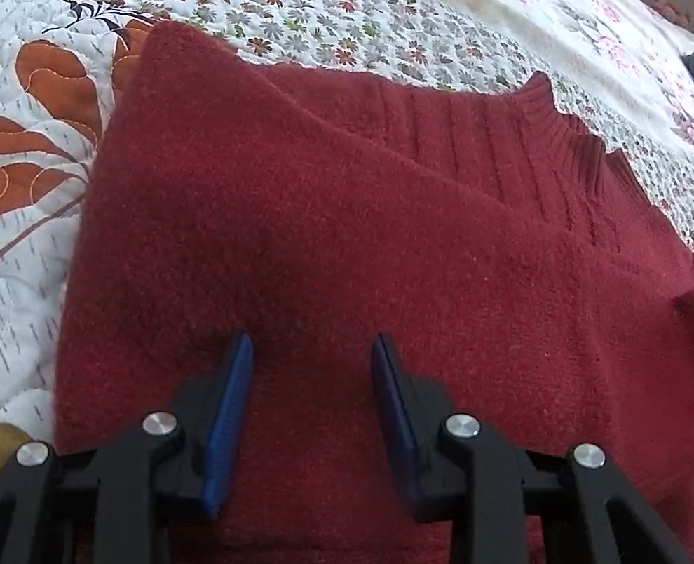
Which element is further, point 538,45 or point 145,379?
point 538,45

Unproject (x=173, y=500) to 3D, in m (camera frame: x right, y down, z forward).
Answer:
(-0.029, 0.039, 0.064)

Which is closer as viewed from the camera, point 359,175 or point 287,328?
point 287,328

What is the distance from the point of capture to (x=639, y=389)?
17.8 cm

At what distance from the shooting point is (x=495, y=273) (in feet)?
0.53

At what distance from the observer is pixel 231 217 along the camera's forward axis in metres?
0.12

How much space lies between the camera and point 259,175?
129mm

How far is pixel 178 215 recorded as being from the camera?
11.2cm

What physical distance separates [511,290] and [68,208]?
161 mm

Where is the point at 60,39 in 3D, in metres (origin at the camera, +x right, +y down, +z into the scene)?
(-0.118, -0.099, 0.129)

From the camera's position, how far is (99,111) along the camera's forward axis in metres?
0.13

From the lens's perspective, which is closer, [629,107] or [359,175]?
[359,175]

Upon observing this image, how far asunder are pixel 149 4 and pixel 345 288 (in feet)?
0.57

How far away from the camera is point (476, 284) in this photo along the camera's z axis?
0.513 ft

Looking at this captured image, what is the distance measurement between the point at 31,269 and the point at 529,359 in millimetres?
170

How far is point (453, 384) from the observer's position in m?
0.14

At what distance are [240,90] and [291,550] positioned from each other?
14.4 centimetres

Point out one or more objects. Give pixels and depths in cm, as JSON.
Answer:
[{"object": "red sweater", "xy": [378, 230], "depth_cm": 14.4}]
